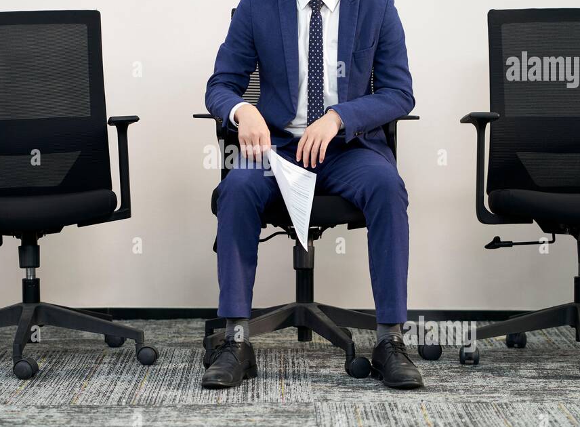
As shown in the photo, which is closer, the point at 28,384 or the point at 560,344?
the point at 28,384

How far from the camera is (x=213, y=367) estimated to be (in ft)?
6.77

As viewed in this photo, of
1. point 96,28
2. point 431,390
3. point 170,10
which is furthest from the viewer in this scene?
point 170,10

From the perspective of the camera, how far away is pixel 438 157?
9.82ft

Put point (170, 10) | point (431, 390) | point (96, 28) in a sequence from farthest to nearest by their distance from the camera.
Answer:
point (170, 10), point (96, 28), point (431, 390)

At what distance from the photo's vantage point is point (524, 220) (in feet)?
7.67

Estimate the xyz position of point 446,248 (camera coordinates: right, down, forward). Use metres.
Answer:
(0.55, 0.12, 3.03)

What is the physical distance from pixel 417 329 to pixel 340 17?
90 centimetres

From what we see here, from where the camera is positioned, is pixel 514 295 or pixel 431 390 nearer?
pixel 431 390

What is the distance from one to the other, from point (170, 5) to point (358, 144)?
101cm

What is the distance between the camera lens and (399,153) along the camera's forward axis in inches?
117

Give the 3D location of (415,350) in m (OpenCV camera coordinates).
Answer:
(0.36, 0.40, 2.50)

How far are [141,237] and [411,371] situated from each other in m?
1.28

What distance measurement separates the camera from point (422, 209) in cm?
301

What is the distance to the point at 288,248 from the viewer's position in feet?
9.91

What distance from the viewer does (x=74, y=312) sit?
2.37m

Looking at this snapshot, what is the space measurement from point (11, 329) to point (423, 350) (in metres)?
1.42

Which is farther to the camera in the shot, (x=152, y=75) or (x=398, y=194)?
(x=152, y=75)

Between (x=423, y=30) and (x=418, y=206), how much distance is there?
0.62 meters

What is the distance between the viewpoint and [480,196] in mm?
2411

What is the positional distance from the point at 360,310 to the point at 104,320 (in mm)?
1012

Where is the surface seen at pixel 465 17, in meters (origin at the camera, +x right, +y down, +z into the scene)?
(0.61, -0.68, 2.95)

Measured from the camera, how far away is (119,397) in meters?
1.99
